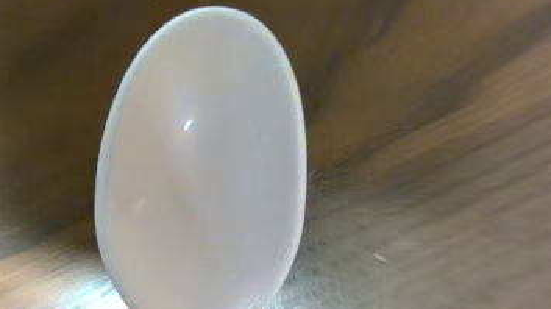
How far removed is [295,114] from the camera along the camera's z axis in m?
0.102

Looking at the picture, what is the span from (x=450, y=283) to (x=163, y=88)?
7.6 cm

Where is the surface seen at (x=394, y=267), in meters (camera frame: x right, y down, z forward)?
(0.025, 0.025, 0.114)

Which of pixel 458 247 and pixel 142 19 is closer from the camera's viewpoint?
pixel 142 19

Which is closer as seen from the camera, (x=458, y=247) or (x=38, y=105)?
(x=38, y=105)

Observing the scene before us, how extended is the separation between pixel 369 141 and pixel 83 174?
0.191 feet

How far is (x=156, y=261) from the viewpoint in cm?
9.2

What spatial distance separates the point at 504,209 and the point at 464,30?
0.127 feet

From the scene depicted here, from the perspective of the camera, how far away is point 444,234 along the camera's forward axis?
11.4 centimetres

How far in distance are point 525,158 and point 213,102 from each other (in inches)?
2.60

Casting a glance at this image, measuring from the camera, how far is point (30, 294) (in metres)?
0.102

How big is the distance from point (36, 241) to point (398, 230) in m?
0.077

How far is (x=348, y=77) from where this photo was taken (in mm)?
104

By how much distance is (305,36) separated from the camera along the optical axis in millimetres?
101

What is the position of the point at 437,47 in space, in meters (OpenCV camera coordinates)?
(0.030, -0.020, 0.105)

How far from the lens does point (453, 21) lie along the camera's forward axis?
0.105m

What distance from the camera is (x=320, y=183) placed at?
107 mm

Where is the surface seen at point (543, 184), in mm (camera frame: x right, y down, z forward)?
(55, 7, 115)

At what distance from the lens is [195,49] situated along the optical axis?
9.4 cm
